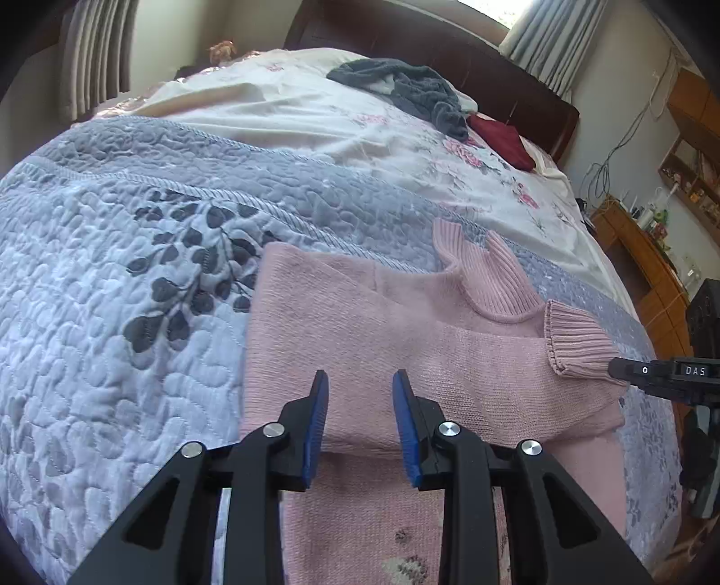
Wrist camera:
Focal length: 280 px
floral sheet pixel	(315, 117)
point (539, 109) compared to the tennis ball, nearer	Not in the image
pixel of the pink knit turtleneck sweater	(360, 324)
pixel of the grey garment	(405, 90)
